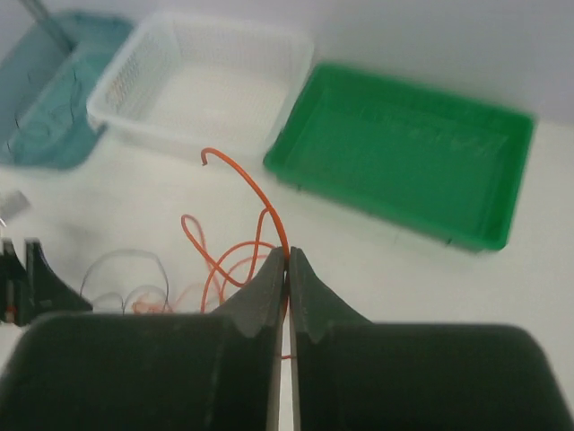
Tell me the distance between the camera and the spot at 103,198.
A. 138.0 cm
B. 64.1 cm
B. 64.1 cm
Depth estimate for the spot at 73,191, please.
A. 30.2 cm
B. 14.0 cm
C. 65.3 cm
C. 65.3 cm
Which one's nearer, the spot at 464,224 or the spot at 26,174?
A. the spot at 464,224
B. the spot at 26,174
A. the spot at 464,224
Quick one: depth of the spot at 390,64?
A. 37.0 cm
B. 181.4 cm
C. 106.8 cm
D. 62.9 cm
D. 62.9 cm
